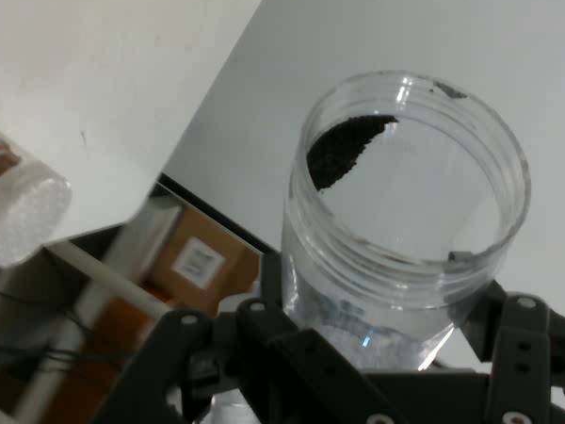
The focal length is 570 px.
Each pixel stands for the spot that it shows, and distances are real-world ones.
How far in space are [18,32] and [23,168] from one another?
14.5 centimetres

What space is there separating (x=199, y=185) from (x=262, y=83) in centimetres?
24.0

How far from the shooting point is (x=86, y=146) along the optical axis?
603 millimetres

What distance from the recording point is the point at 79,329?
4.126 feet

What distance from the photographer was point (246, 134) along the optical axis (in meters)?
1.050

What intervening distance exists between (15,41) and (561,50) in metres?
0.740

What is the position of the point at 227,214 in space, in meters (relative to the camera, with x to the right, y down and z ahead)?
(-0.108, 0.005, 1.112)

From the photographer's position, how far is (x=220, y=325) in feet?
0.479

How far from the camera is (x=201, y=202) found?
96.2 cm

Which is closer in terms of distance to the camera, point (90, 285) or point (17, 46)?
point (17, 46)

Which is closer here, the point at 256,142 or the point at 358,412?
the point at 358,412

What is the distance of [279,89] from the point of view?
1.003m

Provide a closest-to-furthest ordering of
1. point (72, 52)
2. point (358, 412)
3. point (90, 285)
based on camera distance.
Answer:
point (358, 412) → point (72, 52) → point (90, 285)

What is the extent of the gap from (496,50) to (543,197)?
0.781ft

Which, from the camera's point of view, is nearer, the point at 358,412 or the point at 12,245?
the point at 358,412

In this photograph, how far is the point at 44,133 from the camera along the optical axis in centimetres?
52.3

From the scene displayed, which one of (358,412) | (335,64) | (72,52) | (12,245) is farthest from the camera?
(335,64)

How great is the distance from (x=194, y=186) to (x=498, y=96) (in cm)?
56.9

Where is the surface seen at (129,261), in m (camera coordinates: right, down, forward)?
(-0.337, 0.109, 1.255)

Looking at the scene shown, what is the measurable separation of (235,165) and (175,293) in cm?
44.9

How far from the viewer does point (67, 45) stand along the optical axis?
1.558 ft

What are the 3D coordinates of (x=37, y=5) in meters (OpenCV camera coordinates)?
(-0.178, -0.150, 0.415)

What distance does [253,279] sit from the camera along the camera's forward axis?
1325 millimetres
